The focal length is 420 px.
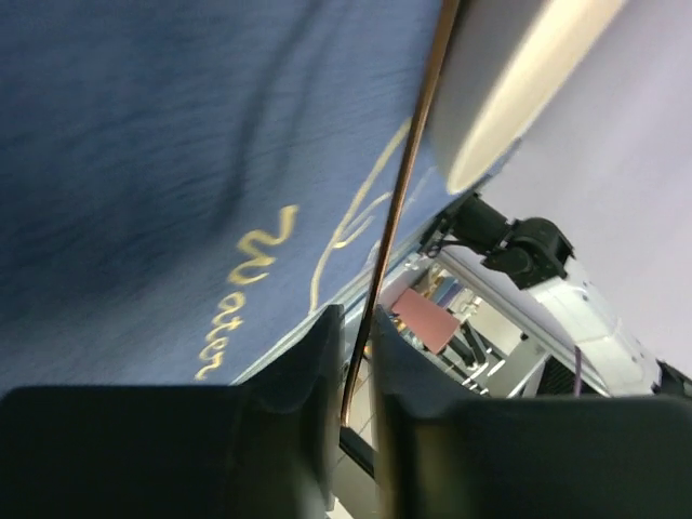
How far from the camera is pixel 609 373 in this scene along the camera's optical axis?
54.8 cm

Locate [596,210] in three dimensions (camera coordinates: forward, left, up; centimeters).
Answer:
(78.2, -45.7, 9.3)

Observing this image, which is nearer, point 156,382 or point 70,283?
point 70,283

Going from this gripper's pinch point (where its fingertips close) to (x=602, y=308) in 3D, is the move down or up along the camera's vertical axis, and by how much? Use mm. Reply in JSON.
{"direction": "down", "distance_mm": 43}

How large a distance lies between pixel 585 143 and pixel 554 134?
0.180ft

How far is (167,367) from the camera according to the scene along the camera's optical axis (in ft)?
0.446

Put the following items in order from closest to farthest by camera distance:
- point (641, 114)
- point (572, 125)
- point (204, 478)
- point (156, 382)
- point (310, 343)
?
point (204, 478) < point (310, 343) < point (156, 382) < point (641, 114) < point (572, 125)

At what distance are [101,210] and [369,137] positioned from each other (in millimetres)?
93

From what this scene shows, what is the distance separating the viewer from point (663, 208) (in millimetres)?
726

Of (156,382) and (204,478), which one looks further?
(156,382)

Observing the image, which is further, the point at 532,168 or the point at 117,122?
the point at 532,168

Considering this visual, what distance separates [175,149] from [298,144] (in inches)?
1.55

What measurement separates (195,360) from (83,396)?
5.04 inches

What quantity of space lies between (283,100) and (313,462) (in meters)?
0.069

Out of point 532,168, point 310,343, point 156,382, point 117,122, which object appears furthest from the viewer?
point 532,168

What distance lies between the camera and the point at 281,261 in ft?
0.517

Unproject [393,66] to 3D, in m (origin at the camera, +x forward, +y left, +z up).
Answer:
(0.117, -0.012, 0.054)

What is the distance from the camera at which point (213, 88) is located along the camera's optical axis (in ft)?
0.227

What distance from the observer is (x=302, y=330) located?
26.9cm

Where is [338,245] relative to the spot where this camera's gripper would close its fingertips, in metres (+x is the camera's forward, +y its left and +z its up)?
(0.061, 0.007, 0.026)

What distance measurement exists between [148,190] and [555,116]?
82.1 cm

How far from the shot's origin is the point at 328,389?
91 millimetres

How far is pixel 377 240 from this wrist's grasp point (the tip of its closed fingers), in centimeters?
12.9

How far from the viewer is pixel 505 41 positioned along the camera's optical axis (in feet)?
0.360

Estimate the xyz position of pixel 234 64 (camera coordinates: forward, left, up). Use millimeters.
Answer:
(69, 19, 32)

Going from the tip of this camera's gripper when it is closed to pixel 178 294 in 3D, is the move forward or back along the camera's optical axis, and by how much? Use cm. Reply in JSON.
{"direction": "back", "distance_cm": 4.0}

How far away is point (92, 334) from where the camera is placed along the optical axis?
89mm
